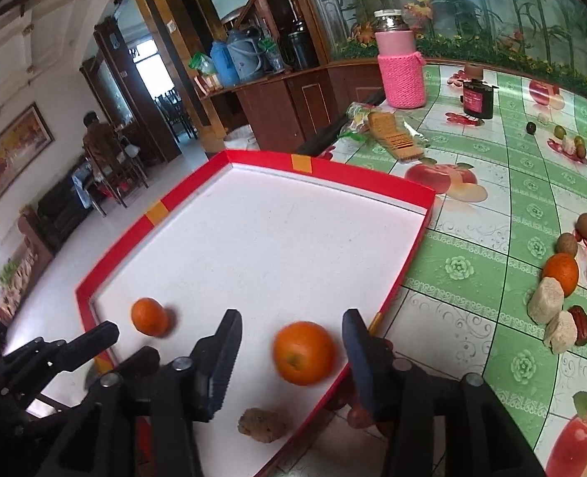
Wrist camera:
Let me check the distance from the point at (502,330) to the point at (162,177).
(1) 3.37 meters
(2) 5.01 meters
1
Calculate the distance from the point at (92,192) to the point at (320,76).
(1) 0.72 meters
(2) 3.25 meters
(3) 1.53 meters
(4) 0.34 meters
2
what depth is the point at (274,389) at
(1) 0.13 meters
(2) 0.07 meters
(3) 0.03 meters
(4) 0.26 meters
1
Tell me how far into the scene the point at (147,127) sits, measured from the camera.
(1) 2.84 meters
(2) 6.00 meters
1
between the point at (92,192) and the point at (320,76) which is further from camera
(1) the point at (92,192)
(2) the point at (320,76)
1
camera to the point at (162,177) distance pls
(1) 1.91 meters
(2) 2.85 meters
2
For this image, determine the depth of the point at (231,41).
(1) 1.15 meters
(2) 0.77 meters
1
